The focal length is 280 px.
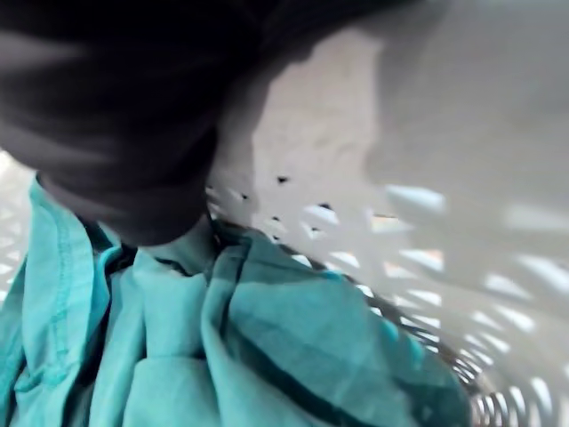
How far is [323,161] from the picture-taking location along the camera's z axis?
0.316ft

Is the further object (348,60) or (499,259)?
(499,259)

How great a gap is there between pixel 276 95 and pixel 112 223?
0.054 metres

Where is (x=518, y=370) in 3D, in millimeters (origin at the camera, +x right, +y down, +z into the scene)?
(122, 72, 139)

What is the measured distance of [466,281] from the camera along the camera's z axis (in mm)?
78

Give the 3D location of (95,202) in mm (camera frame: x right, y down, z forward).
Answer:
(-43, -6, 66)

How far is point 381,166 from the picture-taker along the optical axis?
90mm

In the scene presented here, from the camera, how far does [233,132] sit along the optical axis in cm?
7.6

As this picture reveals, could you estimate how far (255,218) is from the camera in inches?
4.15

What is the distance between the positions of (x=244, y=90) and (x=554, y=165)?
0.244 ft

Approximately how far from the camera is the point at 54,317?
12.9 cm

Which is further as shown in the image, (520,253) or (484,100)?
(520,253)

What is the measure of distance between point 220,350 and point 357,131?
0.254 feet

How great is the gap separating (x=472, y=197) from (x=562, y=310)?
0.057 meters

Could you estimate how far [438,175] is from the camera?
0.083 metres

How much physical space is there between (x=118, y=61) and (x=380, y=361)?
3.96 inches

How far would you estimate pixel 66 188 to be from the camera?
2.41 inches

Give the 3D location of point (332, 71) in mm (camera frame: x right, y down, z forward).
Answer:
(14, -41, 72)

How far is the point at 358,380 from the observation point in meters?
0.087

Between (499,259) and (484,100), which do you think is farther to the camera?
(499,259)

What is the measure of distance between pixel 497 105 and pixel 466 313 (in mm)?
66
